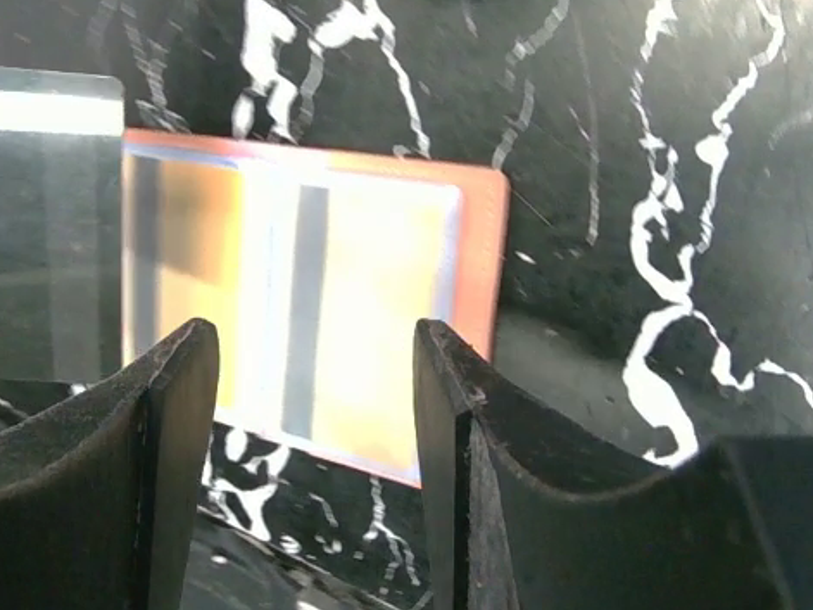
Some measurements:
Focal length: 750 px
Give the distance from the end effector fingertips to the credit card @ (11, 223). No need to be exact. 92 mm
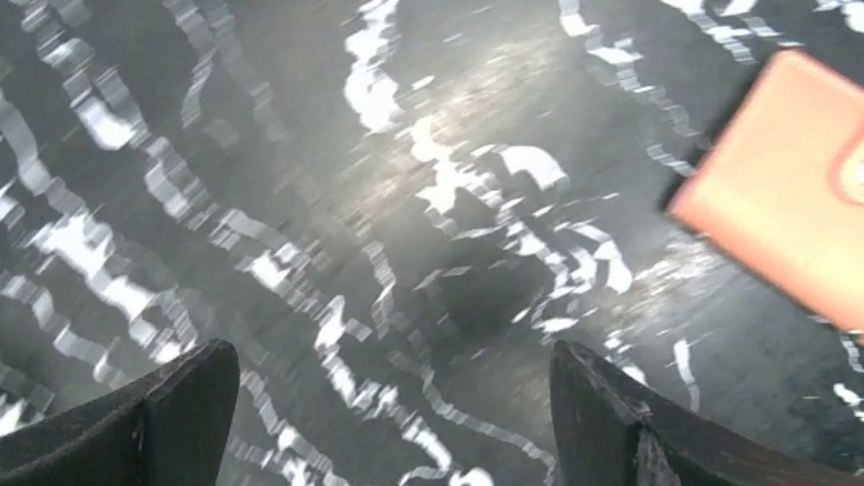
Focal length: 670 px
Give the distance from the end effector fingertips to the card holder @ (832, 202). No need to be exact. 202 mm
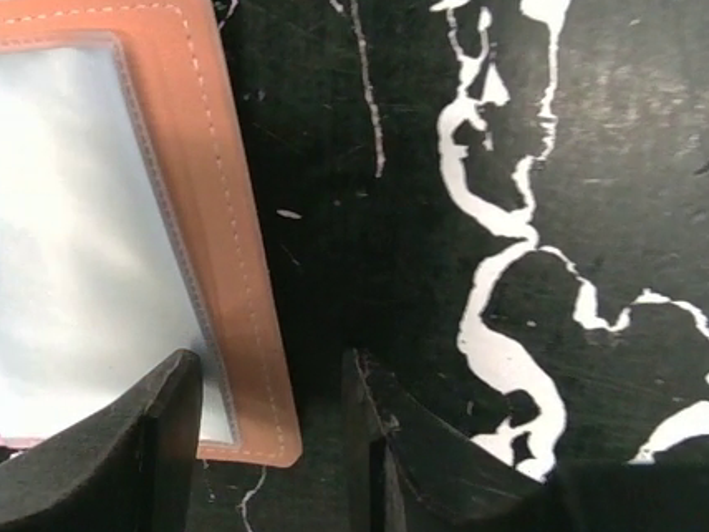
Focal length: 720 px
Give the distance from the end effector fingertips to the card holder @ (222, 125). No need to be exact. 51 mm
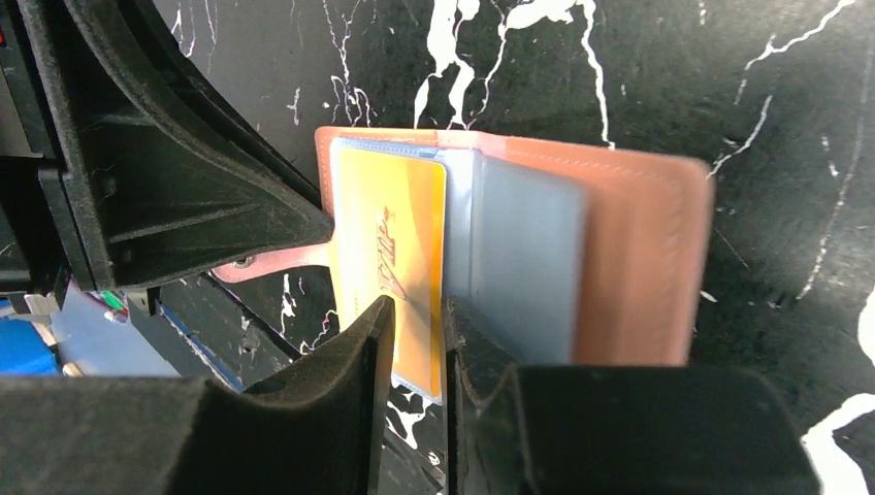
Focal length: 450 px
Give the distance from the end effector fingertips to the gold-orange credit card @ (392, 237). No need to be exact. 27 mm
